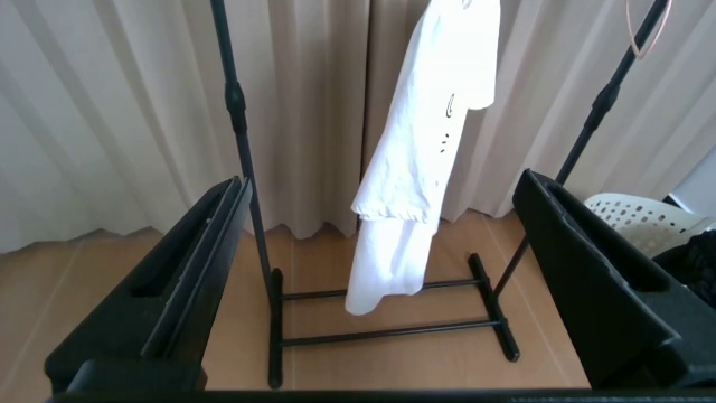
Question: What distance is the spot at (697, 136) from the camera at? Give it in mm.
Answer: 1377 mm

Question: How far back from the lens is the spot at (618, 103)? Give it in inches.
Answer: 48.5 in

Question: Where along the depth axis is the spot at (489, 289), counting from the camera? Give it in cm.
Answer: 131.7 cm

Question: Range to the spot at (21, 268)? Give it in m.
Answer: 1.381 m

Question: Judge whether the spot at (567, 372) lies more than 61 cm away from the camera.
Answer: Yes

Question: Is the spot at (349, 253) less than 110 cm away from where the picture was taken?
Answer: No

